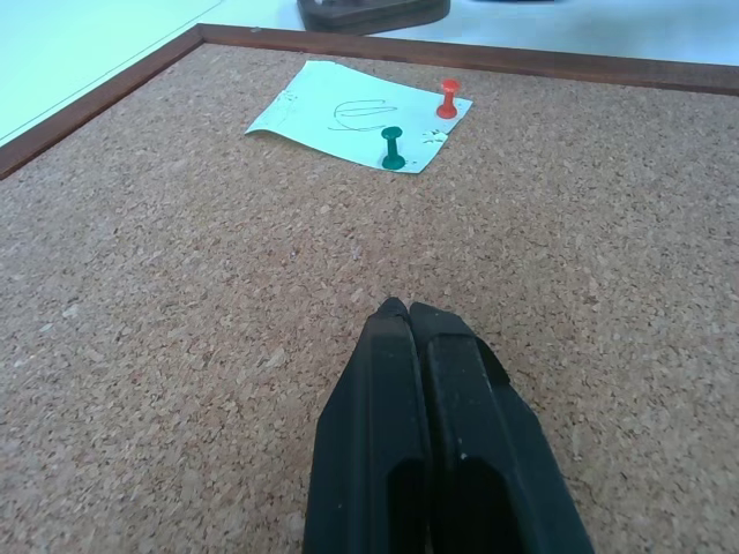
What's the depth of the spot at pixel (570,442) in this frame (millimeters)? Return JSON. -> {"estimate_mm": 88}
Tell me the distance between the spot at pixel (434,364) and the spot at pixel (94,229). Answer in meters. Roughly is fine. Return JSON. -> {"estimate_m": 0.13}
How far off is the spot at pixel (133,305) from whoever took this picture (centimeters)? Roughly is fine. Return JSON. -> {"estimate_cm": 12}
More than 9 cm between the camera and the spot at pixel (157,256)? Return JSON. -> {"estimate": true}
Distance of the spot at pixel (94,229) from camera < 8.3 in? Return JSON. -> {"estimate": true}
